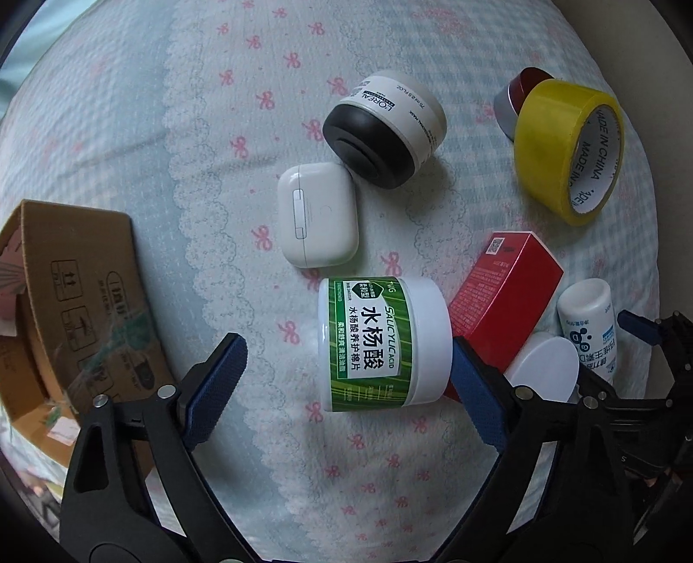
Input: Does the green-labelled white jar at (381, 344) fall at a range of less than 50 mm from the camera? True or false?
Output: false
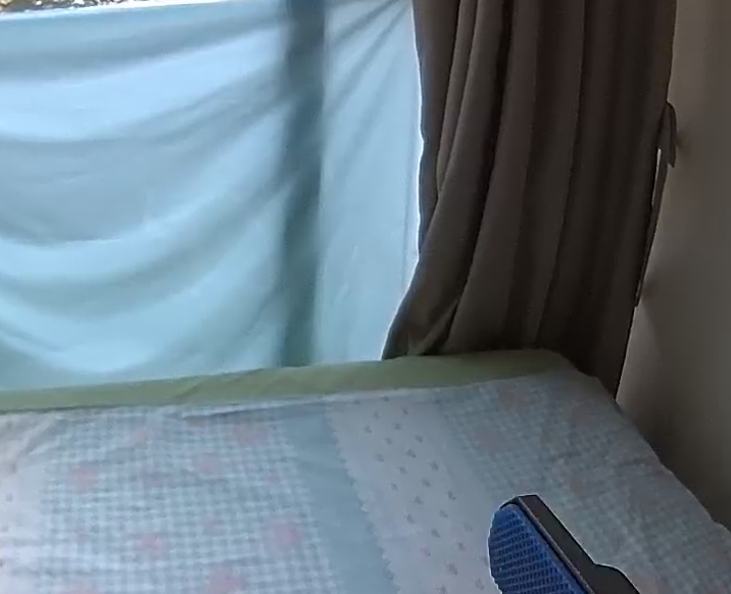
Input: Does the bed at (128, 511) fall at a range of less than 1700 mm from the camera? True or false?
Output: true
